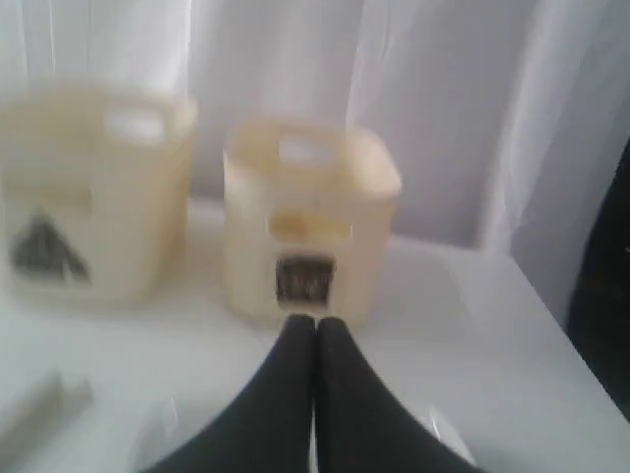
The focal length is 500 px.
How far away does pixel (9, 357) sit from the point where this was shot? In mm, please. 436 millimetres
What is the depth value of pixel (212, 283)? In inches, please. 22.2 inches
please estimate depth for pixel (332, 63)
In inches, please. 27.6 inches
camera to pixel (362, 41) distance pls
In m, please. 0.685 metres
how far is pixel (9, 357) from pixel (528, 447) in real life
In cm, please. 43.5 centimetres
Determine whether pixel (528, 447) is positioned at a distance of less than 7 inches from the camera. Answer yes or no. no
